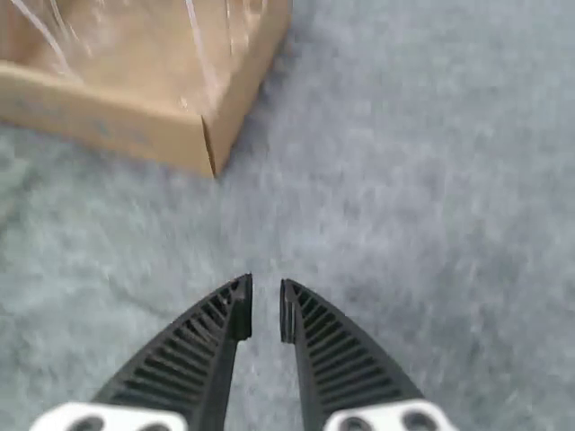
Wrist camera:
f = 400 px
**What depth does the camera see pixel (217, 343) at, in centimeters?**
About 9.8cm.

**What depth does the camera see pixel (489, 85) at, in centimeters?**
About 30.6cm.

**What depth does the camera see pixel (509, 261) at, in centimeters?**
About 23.4cm.

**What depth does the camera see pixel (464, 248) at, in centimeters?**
About 23.4cm.

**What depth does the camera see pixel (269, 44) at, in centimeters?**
About 26.9cm.

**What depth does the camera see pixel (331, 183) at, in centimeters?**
About 24.8cm.

